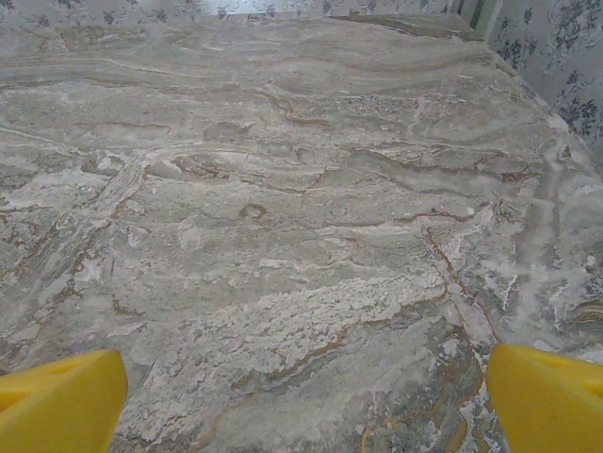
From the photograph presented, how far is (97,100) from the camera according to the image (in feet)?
0.904

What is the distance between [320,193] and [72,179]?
15.1 cm

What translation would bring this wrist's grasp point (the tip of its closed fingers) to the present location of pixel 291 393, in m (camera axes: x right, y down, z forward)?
(-0.006, 0.031, 0.053)

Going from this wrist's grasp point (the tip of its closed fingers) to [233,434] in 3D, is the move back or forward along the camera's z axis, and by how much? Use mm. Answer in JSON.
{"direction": "forward", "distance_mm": 43}

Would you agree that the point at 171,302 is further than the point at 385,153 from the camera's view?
No

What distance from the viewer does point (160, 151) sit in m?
0.239

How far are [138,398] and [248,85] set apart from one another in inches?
9.22

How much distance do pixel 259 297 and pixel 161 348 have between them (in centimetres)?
4.7

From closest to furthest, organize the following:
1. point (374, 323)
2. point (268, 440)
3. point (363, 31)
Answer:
point (268, 440) < point (374, 323) < point (363, 31)

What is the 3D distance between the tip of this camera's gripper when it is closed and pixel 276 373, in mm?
64

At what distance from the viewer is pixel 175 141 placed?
0.807 feet

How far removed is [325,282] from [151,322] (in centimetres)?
8.2

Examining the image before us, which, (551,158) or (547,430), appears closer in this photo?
(547,430)

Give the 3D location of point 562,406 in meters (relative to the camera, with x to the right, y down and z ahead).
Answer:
(0.049, 0.034, 0.069)

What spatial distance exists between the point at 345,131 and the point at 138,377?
193 mm

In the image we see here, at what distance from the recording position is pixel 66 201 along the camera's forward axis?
21.0 cm

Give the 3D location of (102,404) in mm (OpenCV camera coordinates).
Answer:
(-46, 41, 84)

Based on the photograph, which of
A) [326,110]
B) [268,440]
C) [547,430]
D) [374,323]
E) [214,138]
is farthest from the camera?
[326,110]

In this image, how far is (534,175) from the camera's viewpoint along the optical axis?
23.1 cm

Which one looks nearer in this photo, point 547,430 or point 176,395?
point 547,430

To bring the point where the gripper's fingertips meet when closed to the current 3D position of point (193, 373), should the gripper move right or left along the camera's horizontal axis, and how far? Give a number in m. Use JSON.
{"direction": "left", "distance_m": 0.046}

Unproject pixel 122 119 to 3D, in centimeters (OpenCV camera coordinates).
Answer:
(-12.9, -7.7, 26.1)

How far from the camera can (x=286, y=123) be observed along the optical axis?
0.855 feet

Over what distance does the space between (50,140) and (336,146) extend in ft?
0.631

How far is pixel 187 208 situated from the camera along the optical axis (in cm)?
20.8

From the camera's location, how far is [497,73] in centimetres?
31.3

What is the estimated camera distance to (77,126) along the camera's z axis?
255 mm
